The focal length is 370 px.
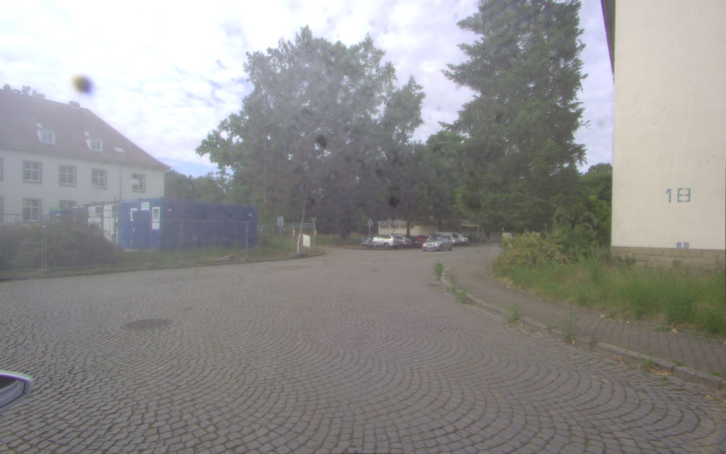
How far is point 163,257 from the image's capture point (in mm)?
17832

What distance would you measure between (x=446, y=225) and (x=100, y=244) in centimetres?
5760

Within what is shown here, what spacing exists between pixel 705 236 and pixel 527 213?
556 cm

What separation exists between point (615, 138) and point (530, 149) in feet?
9.83

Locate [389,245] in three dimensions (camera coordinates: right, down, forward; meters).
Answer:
(2.85, 1.25, 40.36)

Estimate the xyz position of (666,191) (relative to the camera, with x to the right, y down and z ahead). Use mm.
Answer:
(10673, -1431, 13101)

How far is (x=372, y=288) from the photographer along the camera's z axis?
1067cm

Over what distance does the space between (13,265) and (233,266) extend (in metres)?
7.46

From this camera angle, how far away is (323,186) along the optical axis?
4018 cm

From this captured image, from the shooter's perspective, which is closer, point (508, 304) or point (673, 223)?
point (508, 304)

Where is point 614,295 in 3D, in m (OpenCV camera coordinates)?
(4.95, 1.16, 7.32)

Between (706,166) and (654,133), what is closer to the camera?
(706,166)

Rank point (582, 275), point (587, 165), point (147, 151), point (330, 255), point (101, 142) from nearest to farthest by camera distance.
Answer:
1. point (582, 275)
2. point (587, 165)
3. point (330, 255)
4. point (101, 142)
5. point (147, 151)

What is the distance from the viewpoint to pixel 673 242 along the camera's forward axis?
13.0 meters

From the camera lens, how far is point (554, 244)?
12712 mm

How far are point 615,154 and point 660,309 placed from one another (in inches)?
377

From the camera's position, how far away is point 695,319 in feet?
18.8

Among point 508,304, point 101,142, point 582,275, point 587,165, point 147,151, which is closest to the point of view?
point 508,304

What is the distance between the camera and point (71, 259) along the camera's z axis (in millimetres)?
14226

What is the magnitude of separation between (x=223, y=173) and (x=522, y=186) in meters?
66.5

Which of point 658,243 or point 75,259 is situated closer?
point 658,243

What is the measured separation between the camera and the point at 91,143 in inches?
1721

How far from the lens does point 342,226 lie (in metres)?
47.0
